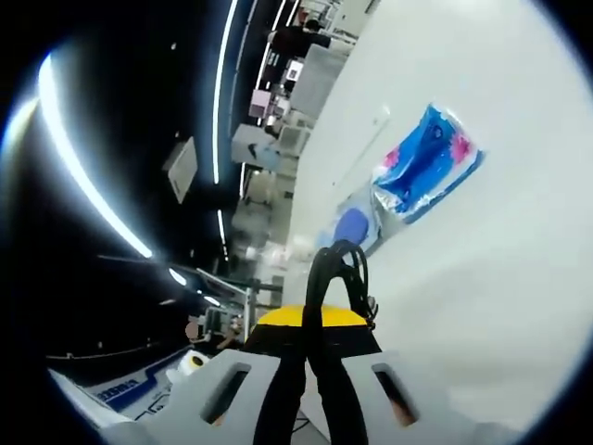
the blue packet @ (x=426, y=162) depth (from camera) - 18.4cm
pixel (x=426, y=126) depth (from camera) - 15.6cm
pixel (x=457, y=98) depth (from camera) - 14.5cm
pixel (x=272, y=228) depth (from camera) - 534.2cm
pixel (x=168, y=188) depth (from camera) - 277.8cm
